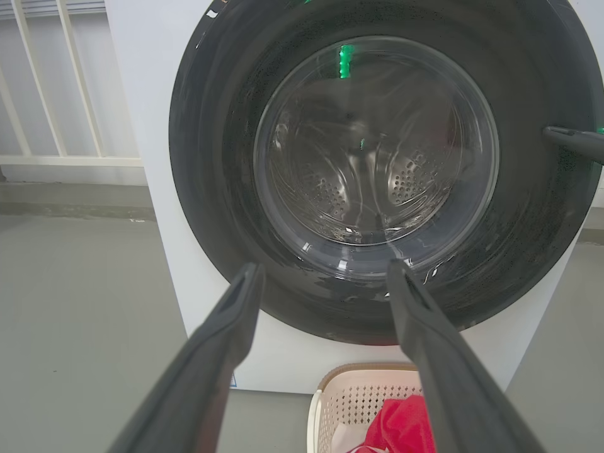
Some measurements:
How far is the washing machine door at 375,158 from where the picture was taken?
0.395 metres
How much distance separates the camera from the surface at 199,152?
0.363 metres
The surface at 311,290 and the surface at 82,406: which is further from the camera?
The surface at 82,406
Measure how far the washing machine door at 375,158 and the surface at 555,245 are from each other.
0.240 metres
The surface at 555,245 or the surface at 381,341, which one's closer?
The surface at 555,245
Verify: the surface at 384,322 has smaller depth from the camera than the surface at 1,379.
Yes
